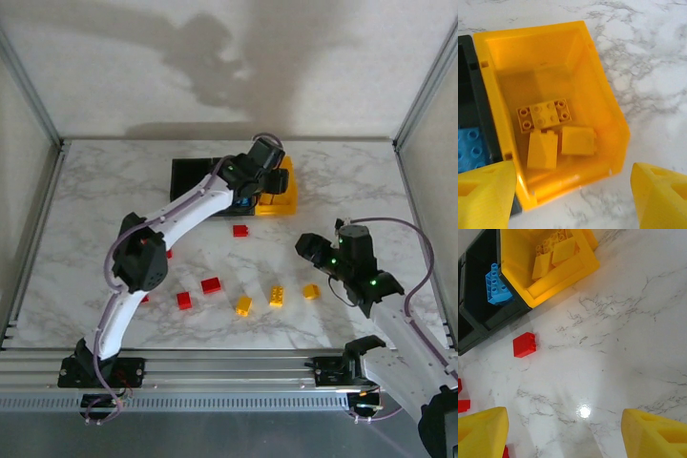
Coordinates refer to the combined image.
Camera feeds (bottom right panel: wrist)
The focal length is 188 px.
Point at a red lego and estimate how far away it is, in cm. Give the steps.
Position in the image: (525, 345)
Opposite edges: (524, 333), (525, 356)
Size in pixels = √((525 − 524)² + (356 − 333)²) = 23 px
Actual size ≈ 3.7 cm
Depth = focal length × actual size / size in pixels = 188 × 3.7 / 23 = 30.2 cm
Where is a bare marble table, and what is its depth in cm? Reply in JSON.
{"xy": [650, 348], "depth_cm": 19.8}
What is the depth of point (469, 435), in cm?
6.4
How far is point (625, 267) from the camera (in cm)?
23.5
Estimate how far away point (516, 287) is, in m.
0.271
